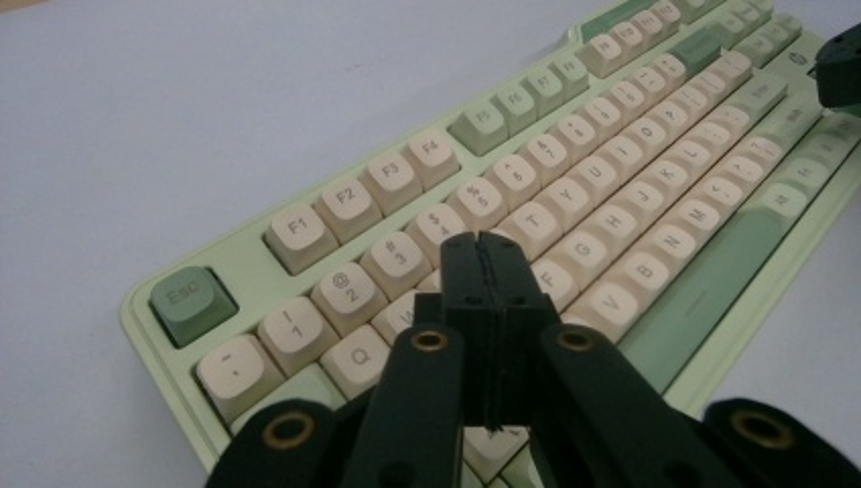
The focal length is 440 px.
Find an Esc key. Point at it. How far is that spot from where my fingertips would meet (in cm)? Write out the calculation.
Where the fingertips would meet: pixel (468, 273), depth ≈ 11.4 cm
Esc key: pixel (189, 301), depth ≈ 12.5 cm
Ahead = object depth - fingertip depth = 12.5 - 11.4 = 1.1 cm
Right of the fingertips ≈ -7.8 cm
Down from the fingertips ≈ 0.9 cm
Distance = √(ahead² + right² + down²) = √(1.1² + (-7.8)² + 0.9²) = 7.9 cm
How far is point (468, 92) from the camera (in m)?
0.25
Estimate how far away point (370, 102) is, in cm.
23.8
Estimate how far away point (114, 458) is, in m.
0.14
